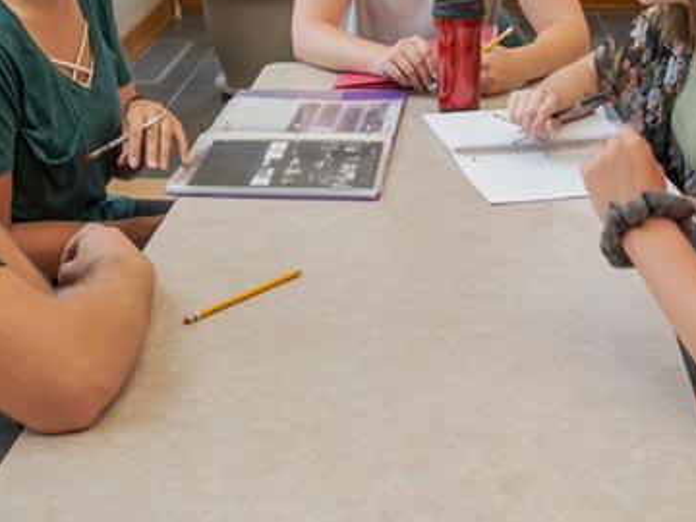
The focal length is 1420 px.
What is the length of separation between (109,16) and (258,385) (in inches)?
46.4

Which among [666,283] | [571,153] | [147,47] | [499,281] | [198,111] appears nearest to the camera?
[666,283]

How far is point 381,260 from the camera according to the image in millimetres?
1561

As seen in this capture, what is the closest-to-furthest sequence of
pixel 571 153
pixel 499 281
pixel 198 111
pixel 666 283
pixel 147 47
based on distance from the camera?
pixel 666 283 < pixel 499 281 < pixel 571 153 < pixel 198 111 < pixel 147 47

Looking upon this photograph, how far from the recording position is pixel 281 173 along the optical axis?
1.86m

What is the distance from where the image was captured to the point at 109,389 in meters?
1.22

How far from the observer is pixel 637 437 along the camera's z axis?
3.85ft

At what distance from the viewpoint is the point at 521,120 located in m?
2.05

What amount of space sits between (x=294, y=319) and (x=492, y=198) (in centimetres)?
44

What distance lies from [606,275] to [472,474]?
0.46 metres

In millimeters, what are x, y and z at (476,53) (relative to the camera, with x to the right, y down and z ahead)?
(198, -320, 2165)

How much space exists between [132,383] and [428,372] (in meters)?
0.26

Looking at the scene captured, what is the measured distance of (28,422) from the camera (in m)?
1.19

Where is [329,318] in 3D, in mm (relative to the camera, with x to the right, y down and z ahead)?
(-18, 55, 1409)

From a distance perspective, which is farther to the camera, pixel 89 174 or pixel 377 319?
pixel 89 174

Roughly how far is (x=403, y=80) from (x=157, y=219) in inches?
18.1

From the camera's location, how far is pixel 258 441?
1.17m

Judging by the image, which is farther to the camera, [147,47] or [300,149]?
[147,47]

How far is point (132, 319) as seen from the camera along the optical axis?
132 cm

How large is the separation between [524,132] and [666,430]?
3.01ft

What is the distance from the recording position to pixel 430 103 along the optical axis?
2238 millimetres

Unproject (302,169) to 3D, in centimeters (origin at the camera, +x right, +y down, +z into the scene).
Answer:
(-6, -12, 187)

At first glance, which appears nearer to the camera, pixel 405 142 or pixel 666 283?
pixel 666 283
